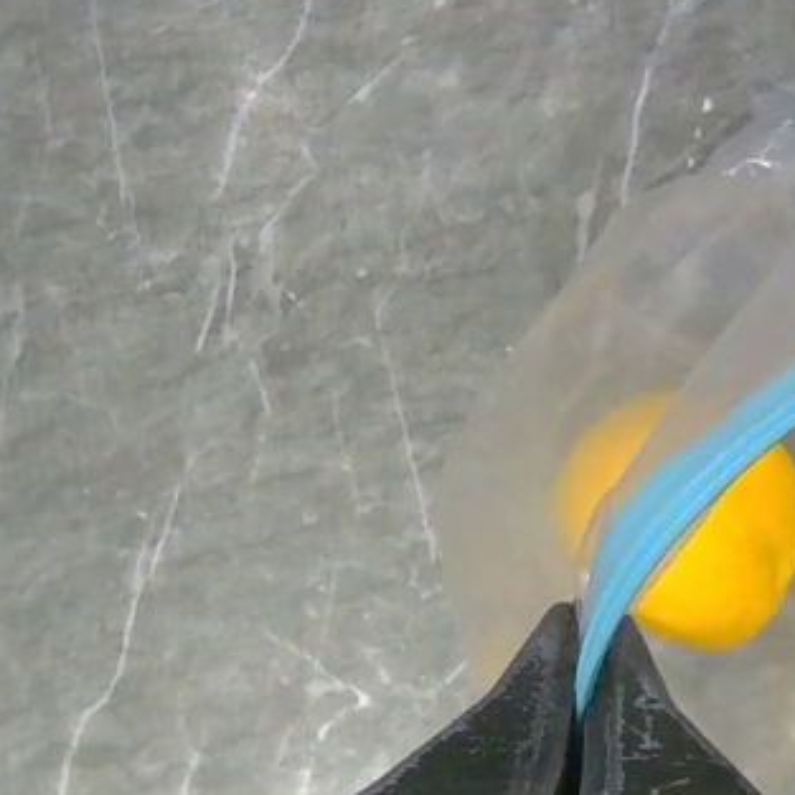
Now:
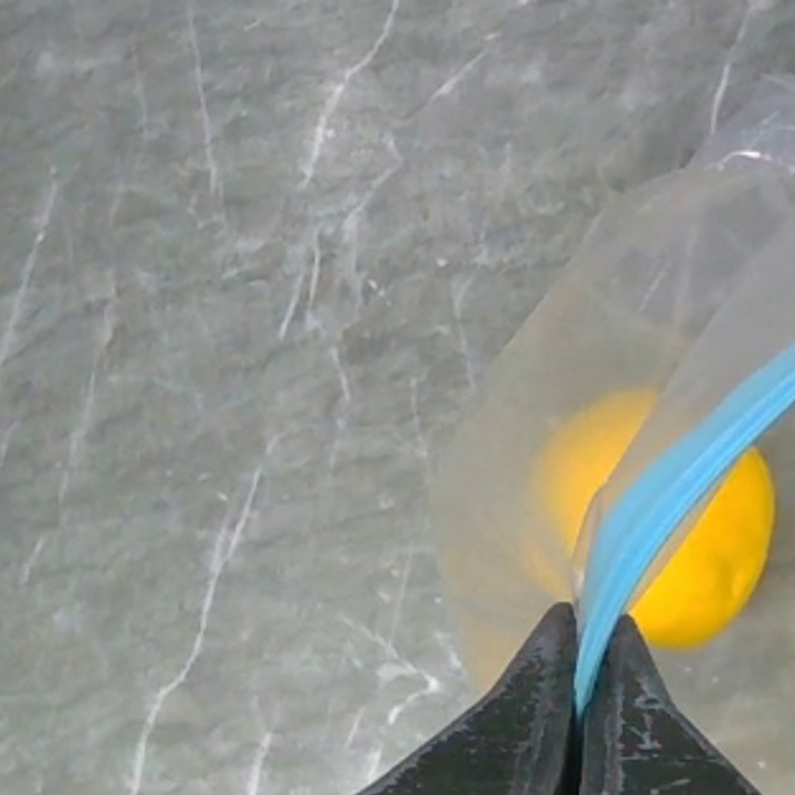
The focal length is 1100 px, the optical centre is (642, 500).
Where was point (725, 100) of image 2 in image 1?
[646, 105]
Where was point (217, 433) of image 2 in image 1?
[134, 449]
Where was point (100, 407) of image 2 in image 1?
[11, 425]
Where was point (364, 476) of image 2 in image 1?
[287, 491]
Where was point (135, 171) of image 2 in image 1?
[41, 181]
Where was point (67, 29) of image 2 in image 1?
out of view
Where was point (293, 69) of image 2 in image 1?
[203, 75]
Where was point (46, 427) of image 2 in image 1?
out of view
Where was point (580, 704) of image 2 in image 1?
on the gripper
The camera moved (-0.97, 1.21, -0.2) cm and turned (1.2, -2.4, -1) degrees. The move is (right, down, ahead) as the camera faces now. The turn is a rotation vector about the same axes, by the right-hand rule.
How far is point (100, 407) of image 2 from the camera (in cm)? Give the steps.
Same point in image 1: (11, 425)
Lens distortion: small
Without the rotation = (11, 425) rotated by (-1.2, 2.4, 1) degrees = (73, 439)
Parallax in y = 439 − 407 = 32 px
Pixels from centre = 439 − 500 = -61 px
Depth = (focal length × move down − pixels from centre × move ahead) / parallax = (1100 × 1.21 − (-61) × (-0.2)) / 32 = (1331 − 12.2) / 32 = 1318.8 / 32 = 41.2 cm
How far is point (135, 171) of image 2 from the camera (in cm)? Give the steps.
Same point in image 1: (41, 181)
Lens distortion: small
Without the rotation = (41, 181) rotated by (-1.2, 2.4, 1) degrees = (108, 203)
Parallax in y = 203 − 171 = 32 px
Pixels from centre = 203 − 500 = -297 px
Depth = (focal length × move down − pixels from centre × move ahead) / parallax = (1100 × 1.21 − (-297) × (-0.2)) / 32 = (1331 − 59.4) / 32 = 1271.6 / 32 = 39.7 cm
